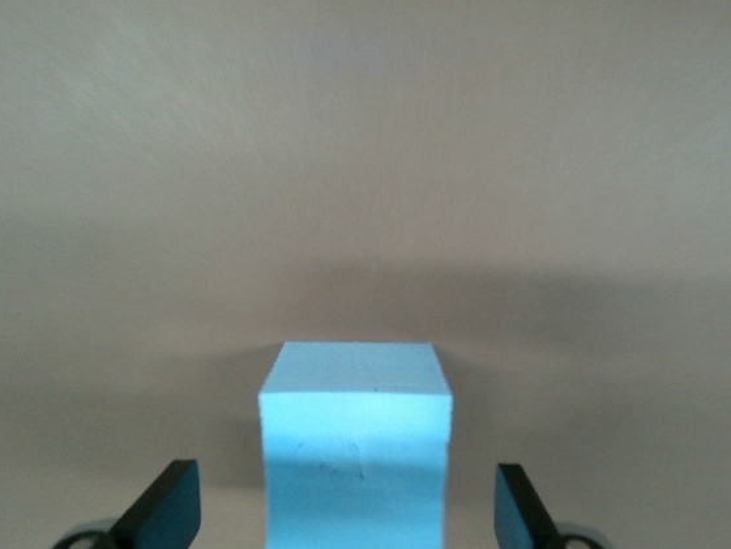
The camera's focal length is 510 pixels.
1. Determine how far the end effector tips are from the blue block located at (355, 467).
0.3 cm
